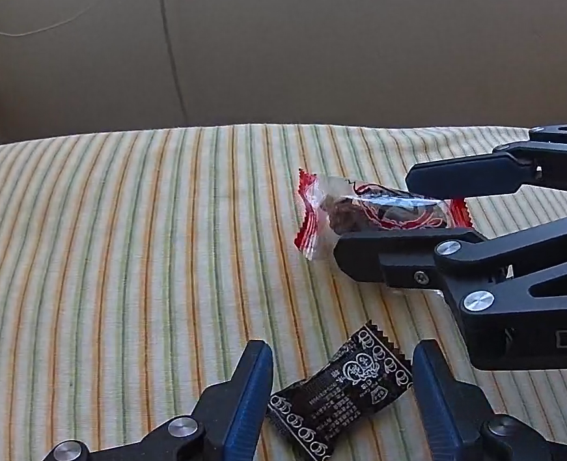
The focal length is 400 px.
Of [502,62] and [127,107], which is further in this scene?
[502,62]

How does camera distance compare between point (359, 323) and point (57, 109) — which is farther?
point (57, 109)

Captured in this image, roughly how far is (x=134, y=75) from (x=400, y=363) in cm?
52.7

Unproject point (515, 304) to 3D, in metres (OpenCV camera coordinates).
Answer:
(0.047, 0.015, 0.072)

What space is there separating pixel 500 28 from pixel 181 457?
2.335 feet

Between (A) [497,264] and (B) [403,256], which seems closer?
(A) [497,264]

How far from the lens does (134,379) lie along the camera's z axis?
0.127 metres

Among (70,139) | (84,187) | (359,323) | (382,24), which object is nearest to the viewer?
(359,323)

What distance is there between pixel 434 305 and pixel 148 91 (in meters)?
0.511

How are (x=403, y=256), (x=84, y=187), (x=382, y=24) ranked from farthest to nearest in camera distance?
1. (x=382, y=24)
2. (x=84, y=187)
3. (x=403, y=256)

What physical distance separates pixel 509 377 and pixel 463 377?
2.2 cm

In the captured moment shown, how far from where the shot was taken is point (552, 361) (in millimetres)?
68

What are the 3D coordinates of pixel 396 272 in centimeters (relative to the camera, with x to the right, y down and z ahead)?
(3.5, 1.3, 11.9)

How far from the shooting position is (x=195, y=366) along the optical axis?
133 millimetres

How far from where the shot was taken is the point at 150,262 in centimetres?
16.0

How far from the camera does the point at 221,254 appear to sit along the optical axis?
166 millimetres

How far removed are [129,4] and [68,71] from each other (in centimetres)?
13.2

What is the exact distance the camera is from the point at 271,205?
0.614ft

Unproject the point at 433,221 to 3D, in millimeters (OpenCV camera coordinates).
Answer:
(60, -4, 152)

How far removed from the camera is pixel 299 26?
50.0 cm

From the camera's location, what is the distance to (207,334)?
14.2 cm

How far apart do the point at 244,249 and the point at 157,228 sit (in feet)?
0.132

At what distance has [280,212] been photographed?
185 millimetres
